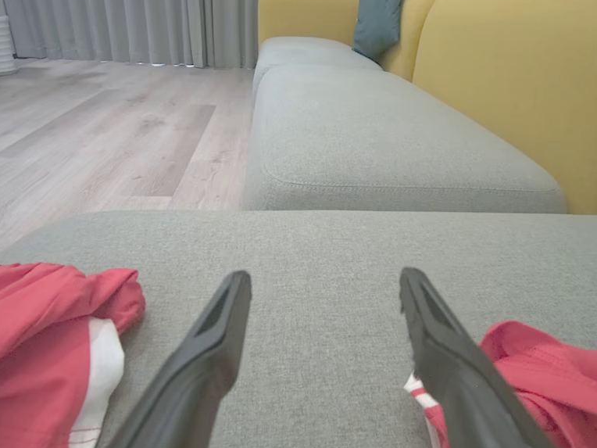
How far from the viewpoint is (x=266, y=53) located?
195.0cm

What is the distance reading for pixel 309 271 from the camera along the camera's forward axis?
321mm

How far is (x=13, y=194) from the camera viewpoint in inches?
48.98

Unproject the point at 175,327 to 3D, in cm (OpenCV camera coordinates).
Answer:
(-8.4, 7.1, 26.4)

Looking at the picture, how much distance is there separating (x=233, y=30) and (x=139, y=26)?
30.67 inches

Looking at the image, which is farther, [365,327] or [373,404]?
[365,327]

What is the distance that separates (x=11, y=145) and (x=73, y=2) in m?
2.32

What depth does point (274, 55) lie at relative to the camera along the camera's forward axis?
1812 millimetres

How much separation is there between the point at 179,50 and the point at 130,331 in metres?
3.70

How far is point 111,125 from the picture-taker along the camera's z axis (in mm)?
1898

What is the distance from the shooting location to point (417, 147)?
0.69 meters

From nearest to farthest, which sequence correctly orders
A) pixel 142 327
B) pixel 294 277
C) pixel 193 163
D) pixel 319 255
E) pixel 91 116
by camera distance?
pixel 142 327
pixel 294 277
pixel 319 255
pixel 193 163
pixel 91 116

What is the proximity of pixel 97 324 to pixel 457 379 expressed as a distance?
220 millimetres

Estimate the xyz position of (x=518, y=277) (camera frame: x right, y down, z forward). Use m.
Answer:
(0.192, 0.046, 0.318)

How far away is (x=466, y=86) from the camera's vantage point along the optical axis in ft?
3.64

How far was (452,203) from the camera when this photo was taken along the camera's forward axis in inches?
24.18

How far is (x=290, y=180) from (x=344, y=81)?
71.1 centimetres

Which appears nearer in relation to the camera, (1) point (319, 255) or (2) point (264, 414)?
(2) point (264, 414)

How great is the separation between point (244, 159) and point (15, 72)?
2356 mm

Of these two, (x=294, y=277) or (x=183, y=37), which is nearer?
(x=294, y=277)

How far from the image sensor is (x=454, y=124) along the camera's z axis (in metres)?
0.85

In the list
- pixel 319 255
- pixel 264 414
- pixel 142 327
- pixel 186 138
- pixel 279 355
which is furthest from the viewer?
pixel 186 138

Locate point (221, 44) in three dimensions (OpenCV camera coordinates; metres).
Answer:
(-0.669, -1.577, 3.488)
